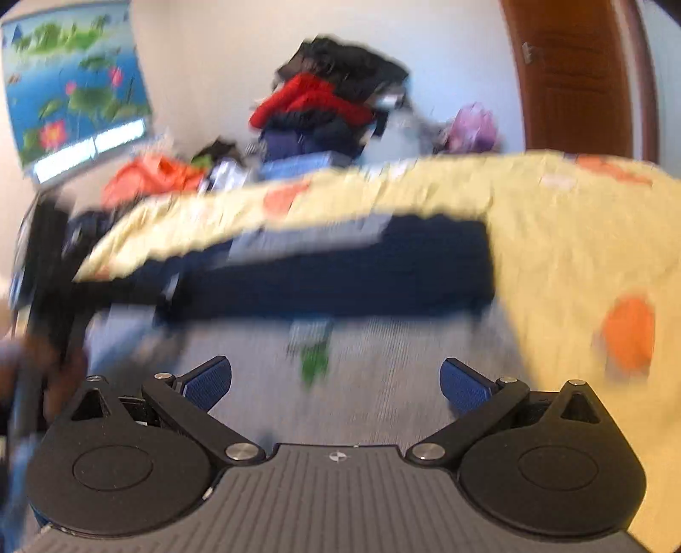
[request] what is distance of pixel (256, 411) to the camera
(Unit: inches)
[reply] 7.0 inches.
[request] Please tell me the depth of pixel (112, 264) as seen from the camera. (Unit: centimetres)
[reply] 53.4 centimetres.
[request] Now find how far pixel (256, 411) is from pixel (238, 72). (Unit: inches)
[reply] 108.9 inches.
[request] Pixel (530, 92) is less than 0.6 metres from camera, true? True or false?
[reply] False.
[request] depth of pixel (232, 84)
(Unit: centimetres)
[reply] 217.7 centimetres.
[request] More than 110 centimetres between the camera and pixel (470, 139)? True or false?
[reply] True.
